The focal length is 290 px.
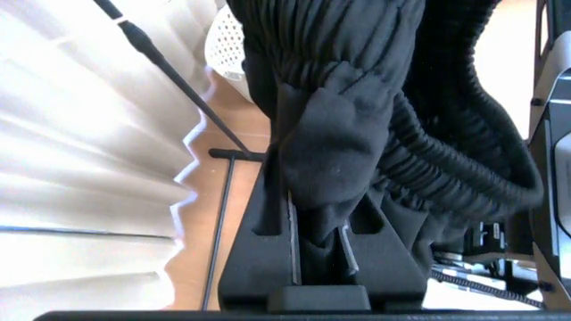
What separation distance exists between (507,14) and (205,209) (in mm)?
1591

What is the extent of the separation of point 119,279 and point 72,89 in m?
0.62

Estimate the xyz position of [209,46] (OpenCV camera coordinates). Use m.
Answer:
(-0.303, -0.460, 1.169)

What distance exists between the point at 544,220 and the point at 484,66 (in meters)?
1.16

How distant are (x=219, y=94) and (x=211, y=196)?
0.53 m

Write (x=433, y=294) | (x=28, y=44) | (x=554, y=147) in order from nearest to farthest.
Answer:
(x=554, y=147) → (x=28, y=44) → (x=433, y=294)

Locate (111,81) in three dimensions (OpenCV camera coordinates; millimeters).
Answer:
(-507, -233, 846)

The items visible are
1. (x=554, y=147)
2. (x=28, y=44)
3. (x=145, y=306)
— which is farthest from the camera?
(x=145, y=306)

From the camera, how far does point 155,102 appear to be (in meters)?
1.04

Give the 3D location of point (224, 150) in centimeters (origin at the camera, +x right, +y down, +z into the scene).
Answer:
(-27.3, -4.7, 133.1)

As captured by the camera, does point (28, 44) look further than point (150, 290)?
No

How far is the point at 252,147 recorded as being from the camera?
4.388ft

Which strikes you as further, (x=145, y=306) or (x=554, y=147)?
(x=145, y=306)

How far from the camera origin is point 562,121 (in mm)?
340

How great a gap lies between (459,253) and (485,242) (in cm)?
7.7

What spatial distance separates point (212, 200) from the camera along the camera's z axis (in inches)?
51.33

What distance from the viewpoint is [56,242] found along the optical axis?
730 millimetres

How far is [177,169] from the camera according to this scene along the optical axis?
1.23 meters

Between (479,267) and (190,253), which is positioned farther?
(190,253)

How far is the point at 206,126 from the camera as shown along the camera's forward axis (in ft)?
4.62

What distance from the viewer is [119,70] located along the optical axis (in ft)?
2.86

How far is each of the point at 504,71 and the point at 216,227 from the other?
1387 mm

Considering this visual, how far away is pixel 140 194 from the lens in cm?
100.9
